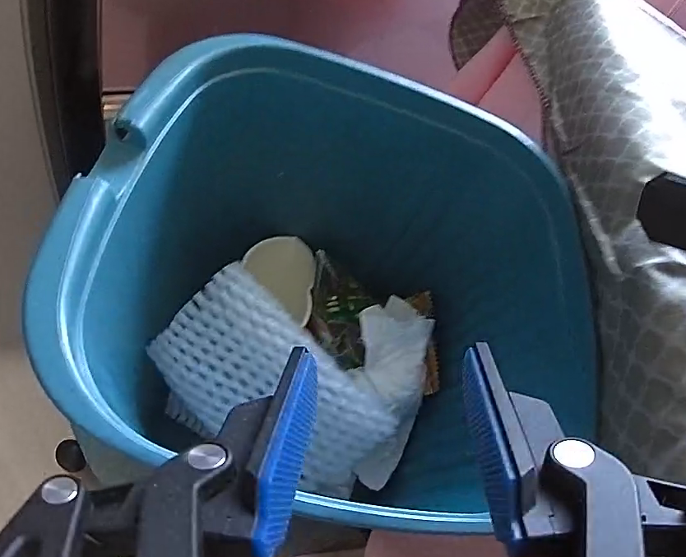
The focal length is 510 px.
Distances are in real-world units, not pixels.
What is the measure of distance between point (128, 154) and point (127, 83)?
35.4 cm

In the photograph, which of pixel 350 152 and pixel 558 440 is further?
pixel 350 152

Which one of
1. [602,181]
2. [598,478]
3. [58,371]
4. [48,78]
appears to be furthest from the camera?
[48,78]

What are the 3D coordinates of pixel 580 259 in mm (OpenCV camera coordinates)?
(95, -6, 188)

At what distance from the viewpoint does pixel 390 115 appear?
229 mm

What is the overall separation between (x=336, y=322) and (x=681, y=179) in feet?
0.60

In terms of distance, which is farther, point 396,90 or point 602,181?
point 396,90

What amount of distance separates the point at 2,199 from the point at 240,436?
0.47 metres

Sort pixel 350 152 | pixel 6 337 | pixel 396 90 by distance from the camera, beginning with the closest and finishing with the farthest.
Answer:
pixel 396 90
pixel 350 152
pixel 6 337

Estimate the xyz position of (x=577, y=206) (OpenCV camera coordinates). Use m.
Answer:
(0.100, -0.030, 0.199)

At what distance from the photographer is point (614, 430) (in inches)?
5.49

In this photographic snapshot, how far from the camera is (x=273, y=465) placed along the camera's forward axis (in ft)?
0.26

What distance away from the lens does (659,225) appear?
135mm

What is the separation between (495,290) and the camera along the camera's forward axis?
24.1 centimetres

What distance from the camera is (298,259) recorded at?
28.2cm

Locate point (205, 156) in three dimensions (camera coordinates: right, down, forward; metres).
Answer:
(-0.066, -0.056, 0.229)

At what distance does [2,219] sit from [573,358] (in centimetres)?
52.2

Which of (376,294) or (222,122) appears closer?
(222,122)

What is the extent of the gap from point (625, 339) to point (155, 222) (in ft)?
0.61

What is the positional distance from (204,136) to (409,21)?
0.35 metres

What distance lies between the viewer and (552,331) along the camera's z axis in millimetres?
189

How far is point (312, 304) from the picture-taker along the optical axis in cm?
26.7

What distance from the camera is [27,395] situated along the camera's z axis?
0.66m
